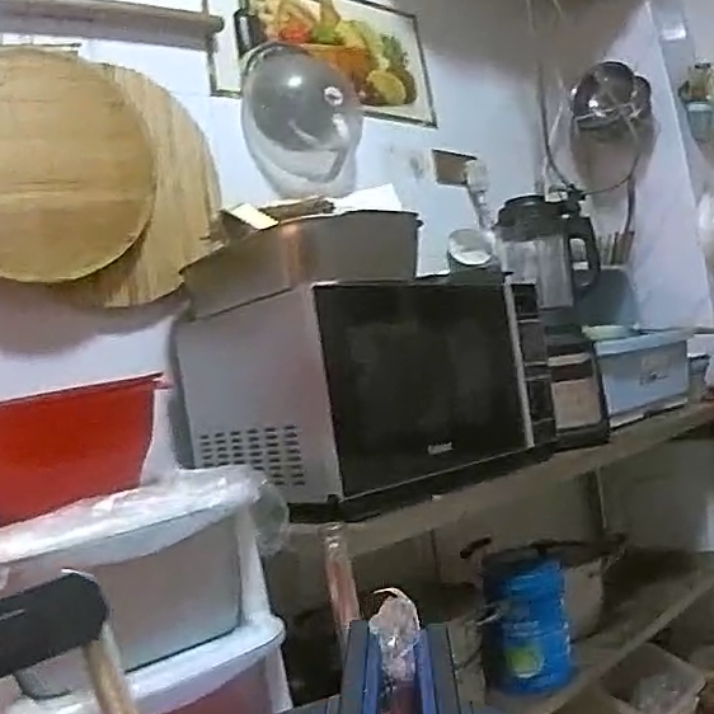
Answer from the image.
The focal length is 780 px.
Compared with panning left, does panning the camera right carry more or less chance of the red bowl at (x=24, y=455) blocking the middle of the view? less
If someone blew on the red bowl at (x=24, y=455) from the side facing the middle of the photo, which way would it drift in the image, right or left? left
